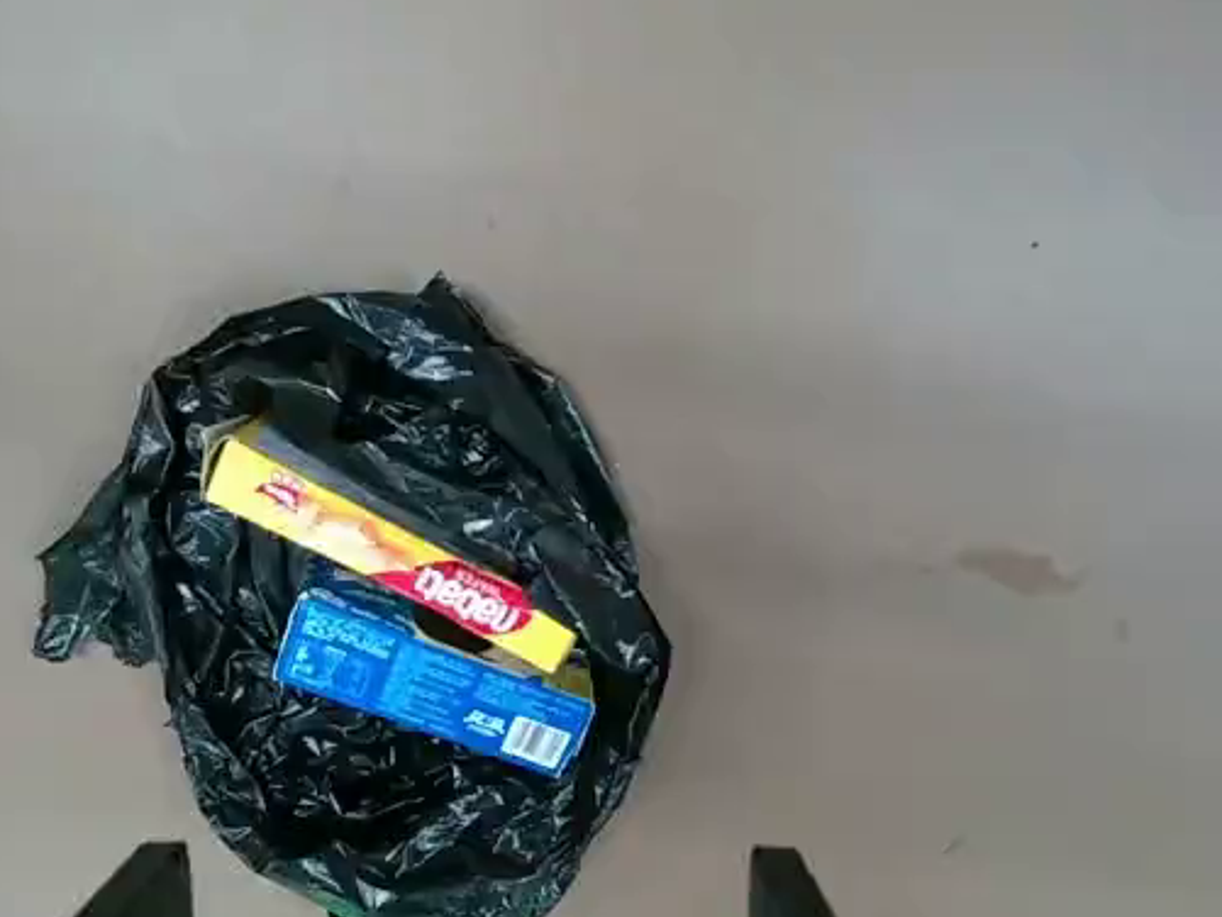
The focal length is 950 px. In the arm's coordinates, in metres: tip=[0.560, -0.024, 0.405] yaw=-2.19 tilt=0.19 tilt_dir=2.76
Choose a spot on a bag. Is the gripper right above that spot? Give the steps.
Bag: at (437, 847)
Where the gripper would land: (488, 448)
Offset right in the image ≈ -0.036 m
Offset up in the image ≈ -0.247 m
Image right, in the arm's axes = (cos(yaw), sin(yaw)) = (cos(-2.19), sin(-2.19)) = (-0.580, -0.814)
Image up, in the arm's axes = (-sin(yaw), cos(yaw)) = (0.814, -0.580)
Move = offset right · image right + offset up · image up = -0.036 · (-0.580, -0.814) + (-0.247) · (0.814, -0.580) = (-0.180, 0.173) m
Goal = tip + move = (0.560, -0.024) + (-0.180, 0.173) = (0.380, 0.149) m
Length of the move = √((-0.180)² + 0.173²) = 0.250 m
Lined up (within 0.02 m)? 0.250 ≥ 0.02, so no
